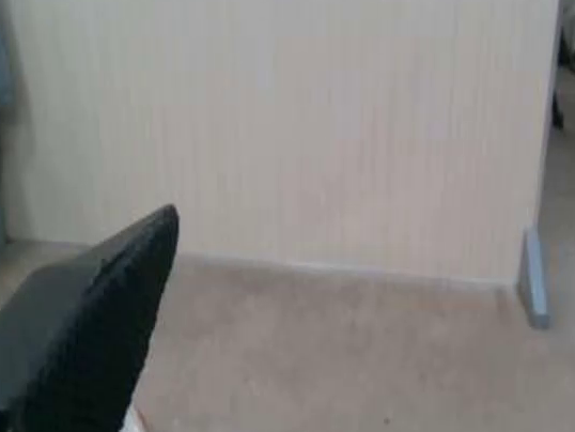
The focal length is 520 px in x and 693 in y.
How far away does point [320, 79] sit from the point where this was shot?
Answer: Point [320, 79] lies at roughly 108.5 cm from the camera.
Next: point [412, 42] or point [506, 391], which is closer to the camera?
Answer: Comparing how far point [412, 42] and point [506, 391] are from the camera, the nearer is point [506, 391].
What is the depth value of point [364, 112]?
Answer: From where the picture was taken, point [364, 112] is about 108.5 cm away.
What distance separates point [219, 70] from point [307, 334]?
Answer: The estimated distance from point [307, 334] to point [219, 70] is 45.5 cm.
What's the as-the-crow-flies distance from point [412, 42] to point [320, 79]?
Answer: The distance of point [412, 42] from point [320, 79] is about 19.8 cm.
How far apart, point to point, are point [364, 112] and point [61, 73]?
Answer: Straight-line distance, point [364, 112] to point [61, 73]: 66.6 cm.
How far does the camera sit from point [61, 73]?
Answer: Relative to the camera, point [61, 73] sits at a depth of 121.1 cm.
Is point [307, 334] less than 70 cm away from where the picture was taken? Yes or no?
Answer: no
